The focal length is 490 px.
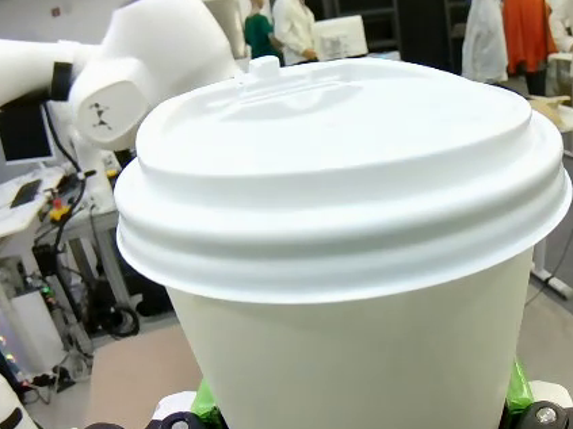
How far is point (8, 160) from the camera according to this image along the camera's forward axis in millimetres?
2860

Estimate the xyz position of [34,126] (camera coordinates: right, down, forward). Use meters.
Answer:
(-1.516, -0.521, 2.674)

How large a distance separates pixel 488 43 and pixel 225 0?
3.71 m

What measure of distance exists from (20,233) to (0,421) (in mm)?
1594

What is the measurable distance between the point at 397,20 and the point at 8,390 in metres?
6.45

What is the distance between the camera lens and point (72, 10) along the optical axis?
5.39 m

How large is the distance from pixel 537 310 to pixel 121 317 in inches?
84.72

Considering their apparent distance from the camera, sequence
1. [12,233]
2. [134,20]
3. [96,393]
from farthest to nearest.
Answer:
[12,233] > [96,393] > [134,20]

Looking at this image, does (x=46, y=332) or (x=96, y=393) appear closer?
(x=96, y=393)

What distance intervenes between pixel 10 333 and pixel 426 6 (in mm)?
6156

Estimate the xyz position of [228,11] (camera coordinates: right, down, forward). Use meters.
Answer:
(-0.770, -2.525, 5.814)

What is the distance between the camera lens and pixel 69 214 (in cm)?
204.9

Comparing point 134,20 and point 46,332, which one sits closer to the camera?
point 134,20

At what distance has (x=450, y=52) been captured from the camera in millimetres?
6403

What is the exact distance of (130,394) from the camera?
2.540 ft

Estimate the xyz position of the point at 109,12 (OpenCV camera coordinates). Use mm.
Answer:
(-2249, -2477, 5542)

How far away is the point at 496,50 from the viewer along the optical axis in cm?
323.2

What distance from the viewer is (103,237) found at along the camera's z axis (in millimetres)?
2112

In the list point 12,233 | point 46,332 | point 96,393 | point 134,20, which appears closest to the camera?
point 134,20

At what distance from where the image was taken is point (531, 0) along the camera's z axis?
388.2 cm

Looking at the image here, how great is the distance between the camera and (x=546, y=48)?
13.125 ft

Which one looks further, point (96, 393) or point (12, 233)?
point (12, 233)

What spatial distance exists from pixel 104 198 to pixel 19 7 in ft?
15.37
